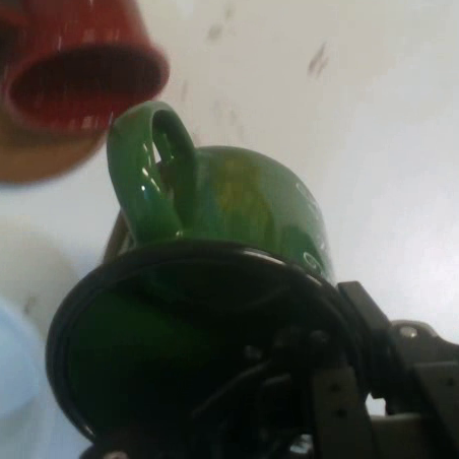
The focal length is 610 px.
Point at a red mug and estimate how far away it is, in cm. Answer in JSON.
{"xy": [81, 60], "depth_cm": 40.1}
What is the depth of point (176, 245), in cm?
14.2
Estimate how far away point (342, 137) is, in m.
0.45
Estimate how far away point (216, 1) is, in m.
0.47
